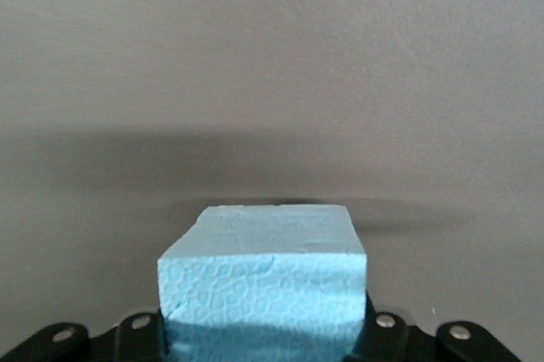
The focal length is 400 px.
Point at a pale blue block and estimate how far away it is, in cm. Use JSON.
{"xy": [262, 282], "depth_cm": 11.2}
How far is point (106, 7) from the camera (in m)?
0.192
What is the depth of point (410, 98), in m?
0.198
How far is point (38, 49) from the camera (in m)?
0.196
